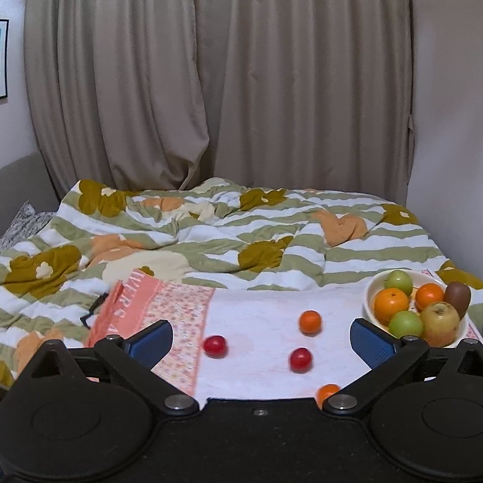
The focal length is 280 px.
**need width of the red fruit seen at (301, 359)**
About 3.1 cm.

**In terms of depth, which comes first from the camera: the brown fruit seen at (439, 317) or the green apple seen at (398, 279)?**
Pretty sure it's the brown fruit.

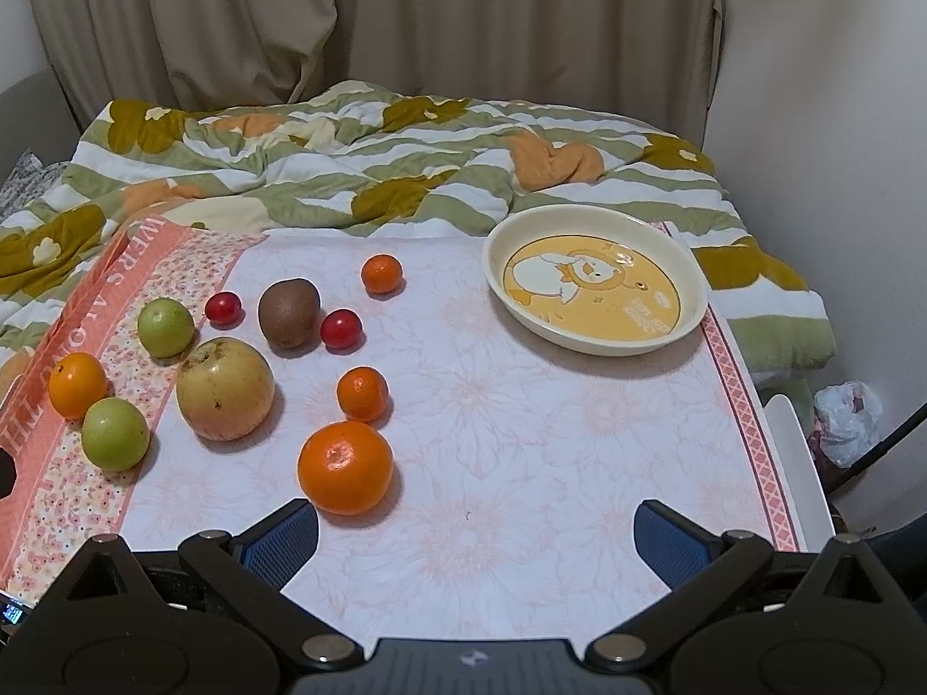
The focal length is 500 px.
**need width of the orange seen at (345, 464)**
About 5.7 cm.

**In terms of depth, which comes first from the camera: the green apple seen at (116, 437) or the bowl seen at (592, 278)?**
Pretty sure it's the green apple.

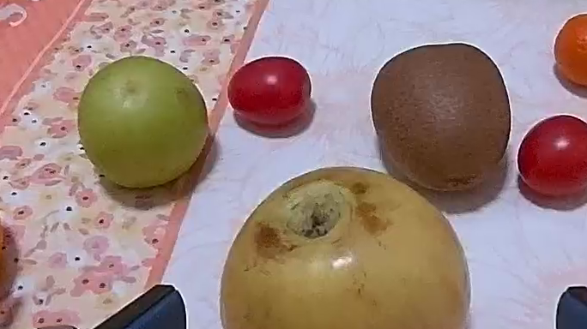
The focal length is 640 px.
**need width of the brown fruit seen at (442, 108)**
About 5.2 cm.

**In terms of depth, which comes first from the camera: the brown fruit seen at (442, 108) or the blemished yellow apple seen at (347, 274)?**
Pretty sure it's the blemished yellow apple.

